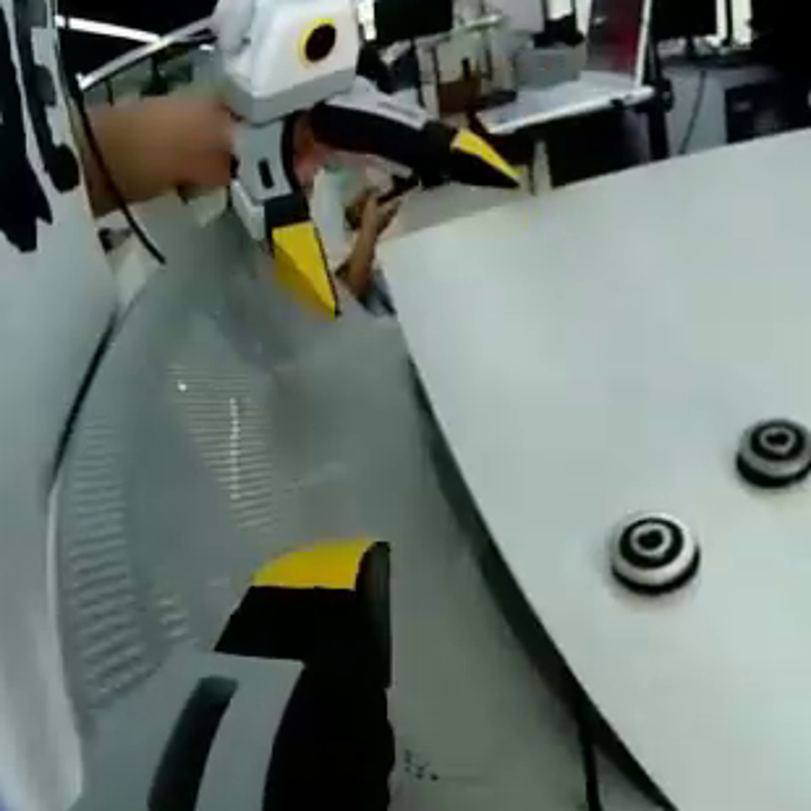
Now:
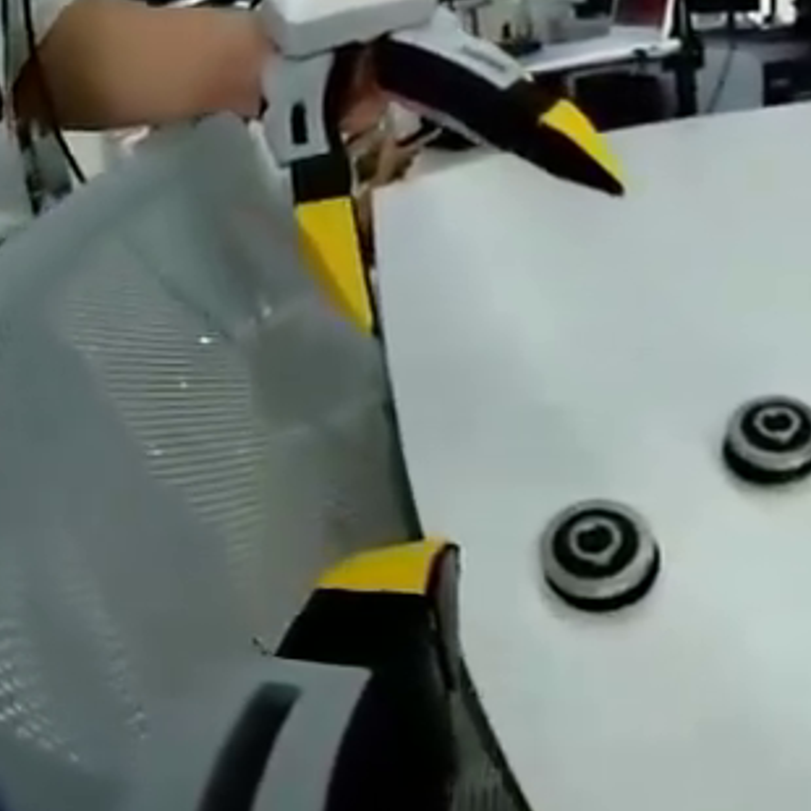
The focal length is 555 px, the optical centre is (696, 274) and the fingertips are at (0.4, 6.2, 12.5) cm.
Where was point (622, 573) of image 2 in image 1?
[672, 564]
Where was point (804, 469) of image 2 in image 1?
[801, 474]
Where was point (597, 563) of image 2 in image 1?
[654, 558]
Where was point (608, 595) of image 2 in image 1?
[663, 582]
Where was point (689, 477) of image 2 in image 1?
[709, 487]
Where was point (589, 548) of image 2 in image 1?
[647, 546]
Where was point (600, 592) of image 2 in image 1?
[657, 580]
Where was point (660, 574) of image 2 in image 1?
[700, 565]
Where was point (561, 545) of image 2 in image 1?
[625, 544]
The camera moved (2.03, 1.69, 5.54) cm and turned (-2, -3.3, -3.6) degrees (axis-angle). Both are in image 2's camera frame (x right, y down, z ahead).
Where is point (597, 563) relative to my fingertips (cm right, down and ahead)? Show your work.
In image 1: (654, 558)
Lens distortion: significant, but it mostly cancels in the depth
With the camera's turn undone = (654, 558) rotated by (2, 3.3, 3.6) degrees = (670, 531)
Parallax in x = 670 − 597 = 73 px
Pixels from centre = 670 − 696 = -26 px
Depth = (focal length × move right − pixels from centre × move ahead) ÷ parallax = (555 × 2.03 − (-26) × 5.54) ÷ 73 = (1126.65 − (-144.04)) ÷ 73 = 1270.69 ÷ 73 = 17.4 cm
Right of the camera ≈ -3.5 cm
Down from the camera ≈ 10.2 cm
From the fingertips = (right, down, depth) − fingertips = (-3.5, 10.2, 17.4) − (0.4, 6.2, 12.5) = (-3.9, 4.0, 4.9) cm
If I closed now, would that point be between the fingertips? no
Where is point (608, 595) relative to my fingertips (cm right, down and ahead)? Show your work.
In image 1: (663, 582)
Lens distortion: too large to triangulate
Depth by eye ≈ 16.3 cm
Right of the camera ≈ -3.0 cm
Down from the camera ≈ 10.8 cm
From the fingertips = (right, down, depth) − fingertips = (-3.0, 10.8, 16.3) − (0.4, 6.2, 12.5) = (-3.4, 4.6, 3.8) cm
If I closed now, would that point be between the fingertips? no
